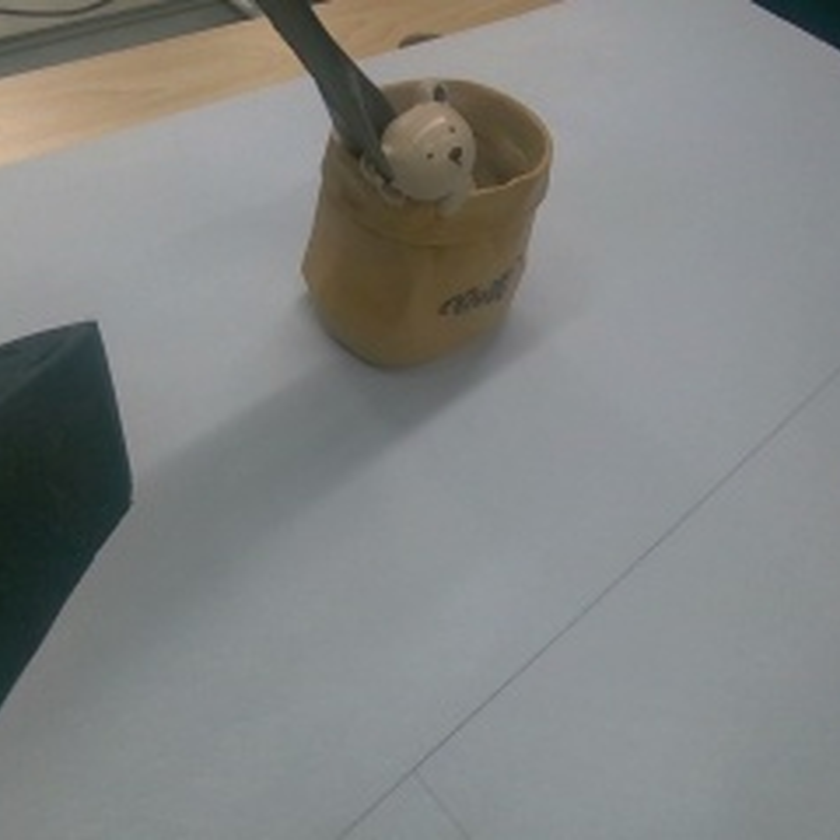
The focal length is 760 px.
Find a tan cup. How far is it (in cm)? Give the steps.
Pixel: (411, 271)
Edges: (321, 194), (523, 251)
Apparent span = √((523 - 321)² + (251 - 194)²) = 210 px
Actual span ≈ 7.3 cm
Depth = focal length · actual span / apparent span = 760 · 7.3 / 210 = 26.4 cm
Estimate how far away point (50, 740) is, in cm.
19.4
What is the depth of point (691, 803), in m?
0.211
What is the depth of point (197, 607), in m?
0.222
